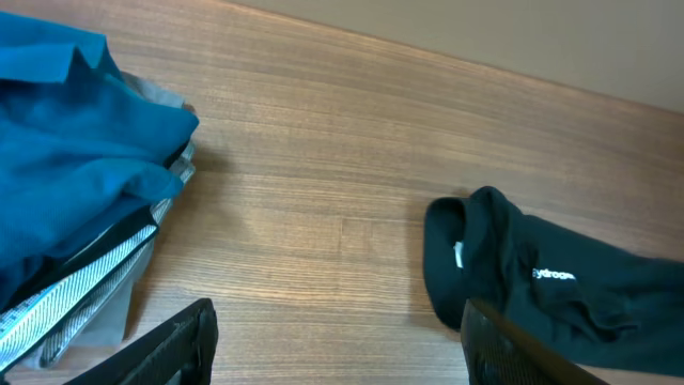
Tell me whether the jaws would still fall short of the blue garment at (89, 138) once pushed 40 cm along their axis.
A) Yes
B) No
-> B) No
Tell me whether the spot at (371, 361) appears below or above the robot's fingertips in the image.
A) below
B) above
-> A) below
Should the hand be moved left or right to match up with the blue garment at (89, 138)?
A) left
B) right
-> A) left
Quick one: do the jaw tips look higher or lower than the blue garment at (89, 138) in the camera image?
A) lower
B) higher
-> A) lower
